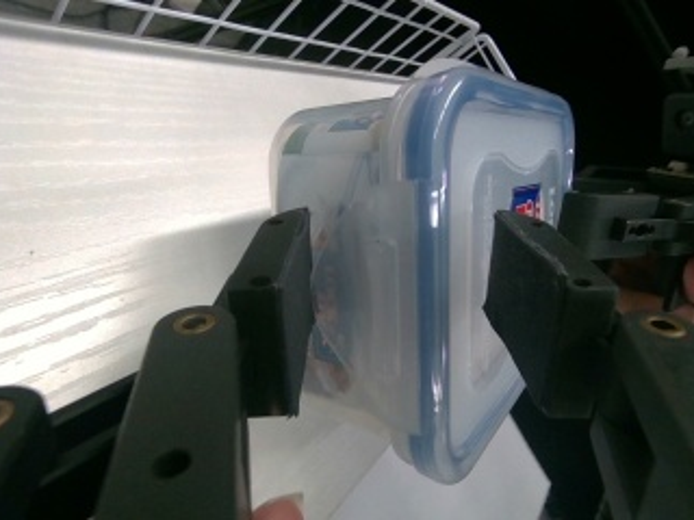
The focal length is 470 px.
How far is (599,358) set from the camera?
0.077m

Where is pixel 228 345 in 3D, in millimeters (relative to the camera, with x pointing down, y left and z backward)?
(12, 17, -69)

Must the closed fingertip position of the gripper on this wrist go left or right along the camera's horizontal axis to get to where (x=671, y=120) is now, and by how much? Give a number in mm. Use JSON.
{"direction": "right", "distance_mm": 149}

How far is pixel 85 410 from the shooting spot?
0.070 meters

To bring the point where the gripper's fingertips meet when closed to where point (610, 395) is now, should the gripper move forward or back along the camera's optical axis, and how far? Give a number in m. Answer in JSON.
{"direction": "back", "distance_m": 0.034}

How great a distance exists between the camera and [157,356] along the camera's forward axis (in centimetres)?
6.7

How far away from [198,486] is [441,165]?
0.234 ft

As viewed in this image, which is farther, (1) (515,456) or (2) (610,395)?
(1) (515,456)

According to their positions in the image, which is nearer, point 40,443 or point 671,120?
point 40,443

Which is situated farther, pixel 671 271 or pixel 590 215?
pixel 671 271

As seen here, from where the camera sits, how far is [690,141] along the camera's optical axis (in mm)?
214

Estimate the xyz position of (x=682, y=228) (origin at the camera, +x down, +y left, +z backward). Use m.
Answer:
(-0.011, -0.120, -0.162)

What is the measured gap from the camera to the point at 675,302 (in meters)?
0.200

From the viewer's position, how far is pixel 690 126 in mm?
213

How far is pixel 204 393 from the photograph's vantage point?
60 millimetres

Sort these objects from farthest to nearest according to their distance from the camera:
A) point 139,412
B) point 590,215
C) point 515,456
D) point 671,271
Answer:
point 515,456 → point 671,271 → point 590,215 → point 139,412

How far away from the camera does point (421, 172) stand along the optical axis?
0.311 ft

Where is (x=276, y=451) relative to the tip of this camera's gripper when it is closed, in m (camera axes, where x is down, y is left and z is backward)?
(0.148, 0.062, -0.246)

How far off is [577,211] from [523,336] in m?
0.092

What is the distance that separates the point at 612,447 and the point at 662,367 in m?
0.018

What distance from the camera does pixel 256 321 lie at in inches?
3.15

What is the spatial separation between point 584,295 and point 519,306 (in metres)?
0.021

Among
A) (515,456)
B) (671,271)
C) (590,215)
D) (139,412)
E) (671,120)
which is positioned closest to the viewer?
(139,412)

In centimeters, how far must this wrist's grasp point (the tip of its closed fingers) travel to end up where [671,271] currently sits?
15.5

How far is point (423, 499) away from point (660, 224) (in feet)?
1.220

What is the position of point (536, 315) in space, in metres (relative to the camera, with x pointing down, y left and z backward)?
(0.010, -0.035, -0.084)
